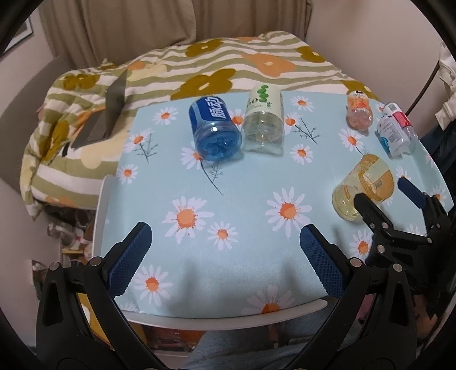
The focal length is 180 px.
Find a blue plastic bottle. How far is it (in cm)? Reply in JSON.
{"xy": [217, 136], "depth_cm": 22.1}
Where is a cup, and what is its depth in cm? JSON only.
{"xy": [371, 178], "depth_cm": 14.4}
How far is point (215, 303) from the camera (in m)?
0.162
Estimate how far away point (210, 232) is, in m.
0.210
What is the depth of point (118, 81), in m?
0.545
